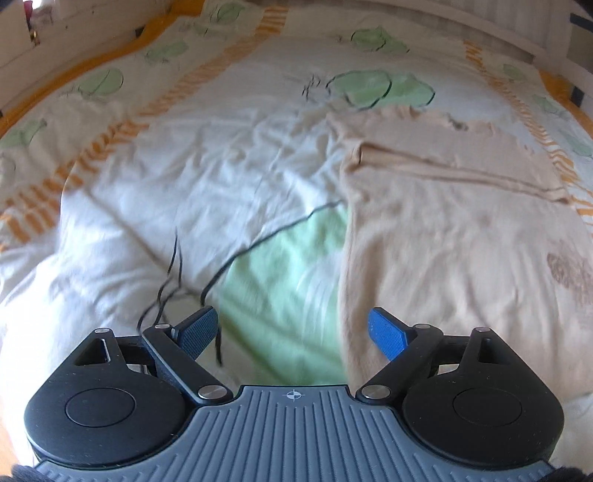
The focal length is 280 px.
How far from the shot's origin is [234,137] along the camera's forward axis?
1.123 ft

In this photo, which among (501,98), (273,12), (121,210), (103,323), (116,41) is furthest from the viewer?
(273,12)

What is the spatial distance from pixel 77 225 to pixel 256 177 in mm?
196

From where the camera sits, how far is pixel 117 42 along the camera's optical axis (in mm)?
625

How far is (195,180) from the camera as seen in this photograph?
0.941 ft

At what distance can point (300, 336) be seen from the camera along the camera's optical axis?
0.183m

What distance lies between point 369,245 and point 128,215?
0.768 ft

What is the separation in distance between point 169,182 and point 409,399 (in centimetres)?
30.5

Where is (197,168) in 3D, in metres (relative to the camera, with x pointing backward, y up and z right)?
(-0.302, 0.092, -0.112)

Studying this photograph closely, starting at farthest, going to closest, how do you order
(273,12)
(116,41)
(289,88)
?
(273,12) → (116,41) → (289,88)

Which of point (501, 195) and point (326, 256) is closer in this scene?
point (326, 256)

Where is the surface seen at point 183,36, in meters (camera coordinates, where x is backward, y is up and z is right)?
(-0.641, 0.673, -0.350)

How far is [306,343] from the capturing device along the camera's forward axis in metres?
0.178

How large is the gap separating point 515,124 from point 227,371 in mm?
687

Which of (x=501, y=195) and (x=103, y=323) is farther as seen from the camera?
(x=501, y=195)

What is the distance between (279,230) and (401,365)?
181mm

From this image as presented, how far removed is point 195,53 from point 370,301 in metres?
0.797

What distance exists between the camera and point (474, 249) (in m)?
0.211

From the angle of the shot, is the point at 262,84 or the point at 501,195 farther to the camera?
the point at 262,84

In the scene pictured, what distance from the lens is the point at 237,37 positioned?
0.738 metres

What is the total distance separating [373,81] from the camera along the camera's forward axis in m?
0.499

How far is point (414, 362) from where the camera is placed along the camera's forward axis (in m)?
0.073

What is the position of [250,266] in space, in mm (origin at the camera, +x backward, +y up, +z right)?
(-219, -15, -34)
